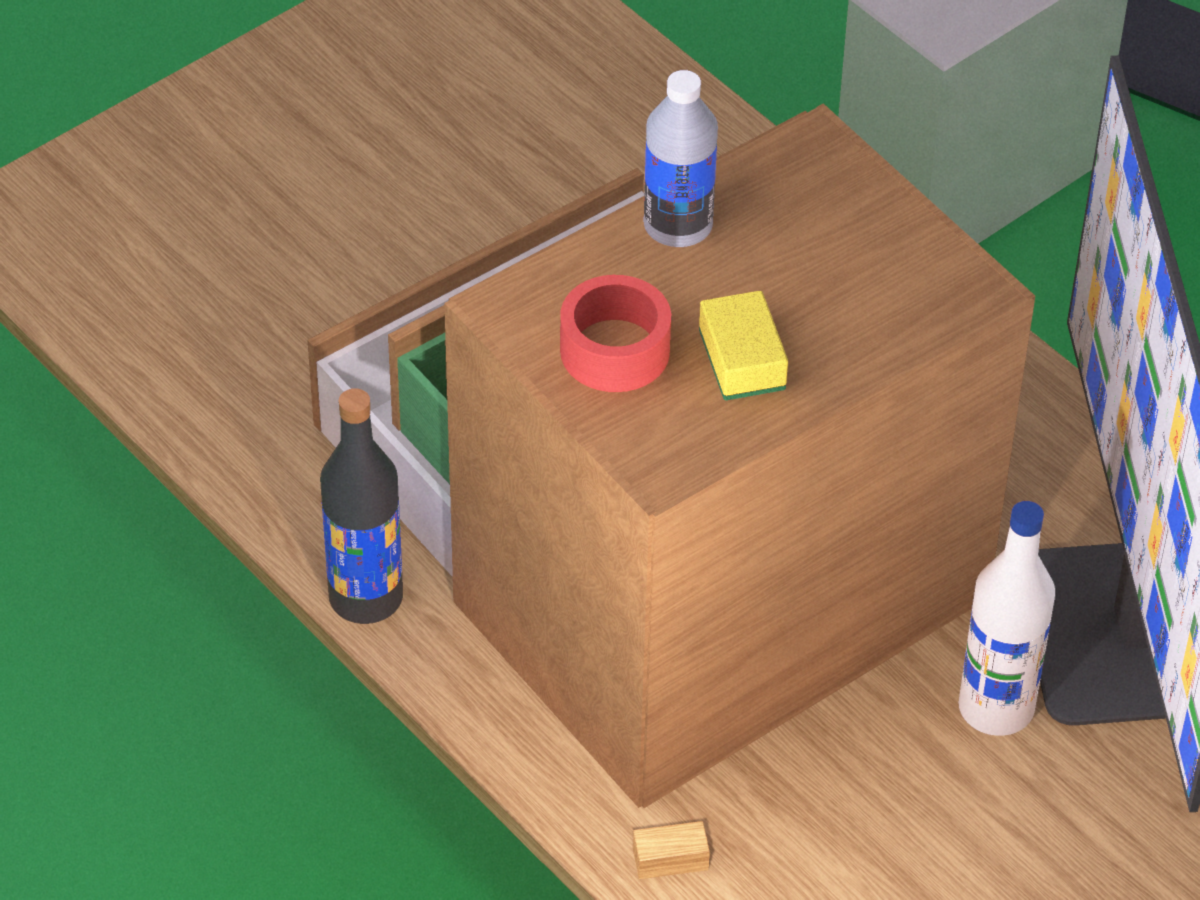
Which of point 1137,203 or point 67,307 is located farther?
point 67,307

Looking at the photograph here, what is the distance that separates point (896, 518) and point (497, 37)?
3.346 feet

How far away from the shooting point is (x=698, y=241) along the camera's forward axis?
340.4cm

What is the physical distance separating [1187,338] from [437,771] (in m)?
1.575

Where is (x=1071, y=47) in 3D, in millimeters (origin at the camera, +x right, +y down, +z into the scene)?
(648, -553, 4990)

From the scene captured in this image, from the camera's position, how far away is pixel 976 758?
3.575 metres

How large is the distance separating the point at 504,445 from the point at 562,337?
15.6cm

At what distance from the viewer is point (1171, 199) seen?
205.59 inches

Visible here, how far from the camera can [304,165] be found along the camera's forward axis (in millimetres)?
4092

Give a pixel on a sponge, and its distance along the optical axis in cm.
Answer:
(743, 345), 326.8 cm

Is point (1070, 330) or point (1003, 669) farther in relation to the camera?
point (1070, 330)

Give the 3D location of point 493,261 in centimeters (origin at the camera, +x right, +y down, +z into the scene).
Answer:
(-11.2, -19.8, 382.1)

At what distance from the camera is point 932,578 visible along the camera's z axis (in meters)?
3.598

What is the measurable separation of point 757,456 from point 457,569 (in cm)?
50.7

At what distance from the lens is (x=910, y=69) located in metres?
4.854

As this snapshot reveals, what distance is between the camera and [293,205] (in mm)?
4052

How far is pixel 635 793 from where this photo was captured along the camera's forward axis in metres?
3.521

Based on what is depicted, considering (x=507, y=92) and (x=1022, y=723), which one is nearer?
(x=1022, y=723)
